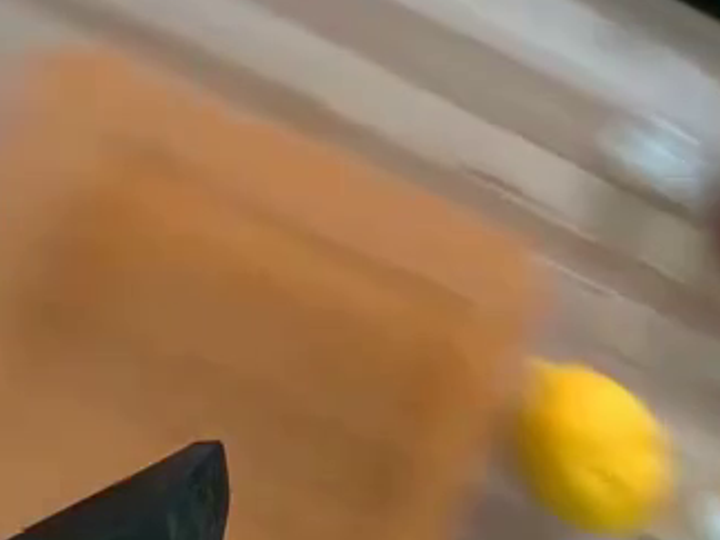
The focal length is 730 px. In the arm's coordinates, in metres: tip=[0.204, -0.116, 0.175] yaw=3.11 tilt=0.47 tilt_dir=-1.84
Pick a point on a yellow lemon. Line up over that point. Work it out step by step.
Yellow lemon: pixel (596, 458)
Going straight down, the gripper lands at: (401, 441)
Error right in the image ≈ 0.069 m
Error up in the image ≈ -0.006 m
Image right, in the arm's axes = (cos(yaw), sin(yaw)) = (cos(3.11), sin(3.11)) = (-1.000, 0.032)
Image up, in the arm's axes = (-sin(yaw), cos(yaw)) = (-0.032, -1.000)
Move = error right × image right + error up × image up = 0.069 × (-1.000, 0.032) + (-0.006) × (-0.032, -1.000) = (-0.069, 0.008) m
New position = tip + move = (0.204, -0.116) + (-0.069, 0.008) = (0.135, -0.108) m
Length of the move = √((-0.069)² + 0.008²) = 0.069 m
Lined up before moving (within 0.02 m)? 0.069 ≥ 0.02, so no
